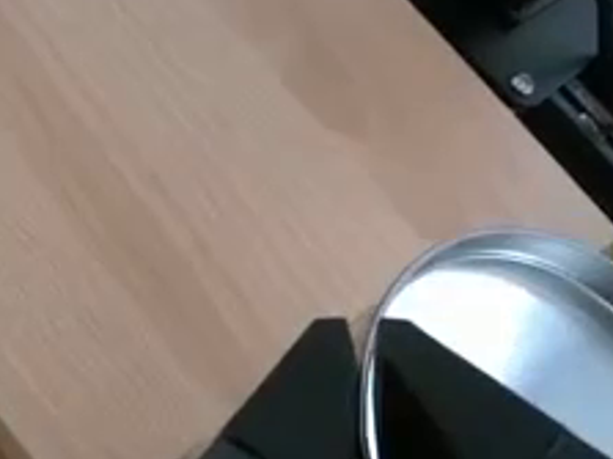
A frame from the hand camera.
The spot at column 463, row 188 further away than the spot at column 26, row 240? Reply YES or NO.
=> YES
Tell me which of the spot at column 597, row 6 and the spot at column 4, row 237 is more distant from the lens.
=> the spot at column 597, row 6
What depth does the camera see the spot at column 556, row 383 at? Say it as you would aloud.
=> thirteen centimetres
What's the distance from my viewpoint to the spot at column 413, row 408? Say it as you would aloud.
=> nine centimetres
What's the camera depth reading for the spot at column 364, row 196? Say it as you would aloud.
=> twenty-six centimetres
